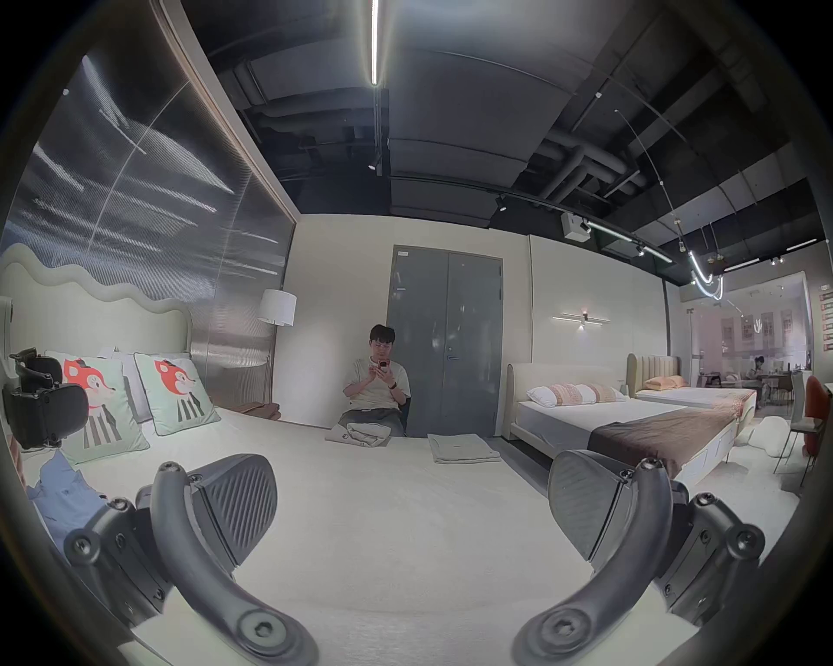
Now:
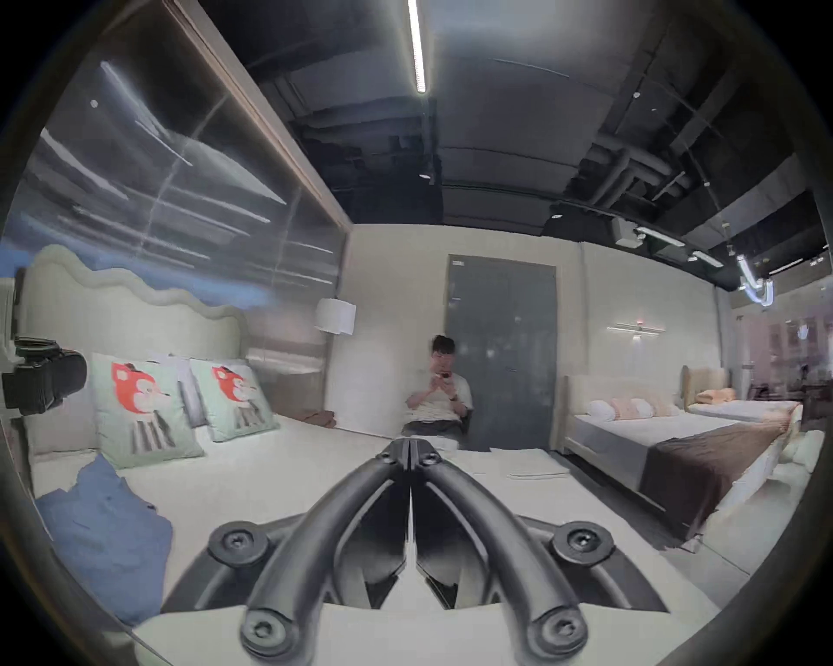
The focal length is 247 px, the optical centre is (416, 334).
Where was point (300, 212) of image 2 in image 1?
[247, 201]
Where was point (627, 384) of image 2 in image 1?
[572, 372]
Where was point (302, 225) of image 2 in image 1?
[249, 215]
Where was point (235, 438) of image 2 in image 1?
[178, 431]
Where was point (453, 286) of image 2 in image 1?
[398, 277]
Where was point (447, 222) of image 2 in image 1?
[394, 213]
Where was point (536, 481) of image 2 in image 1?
[468, 466]
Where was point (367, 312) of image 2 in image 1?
[311, 304]
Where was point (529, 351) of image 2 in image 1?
[473, 340]
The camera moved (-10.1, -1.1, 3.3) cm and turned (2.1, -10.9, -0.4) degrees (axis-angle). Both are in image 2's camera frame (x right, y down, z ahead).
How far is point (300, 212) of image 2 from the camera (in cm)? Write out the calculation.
In image 1: (247, 201)
Lens distortion: too large to triangulate
Depth by eye ≈ 206.9 cm
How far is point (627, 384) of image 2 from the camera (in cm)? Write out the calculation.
In image 1: (572, 372)
Lens distortion: too large to triangulate
Depth by eye ≈ 229.3 cm
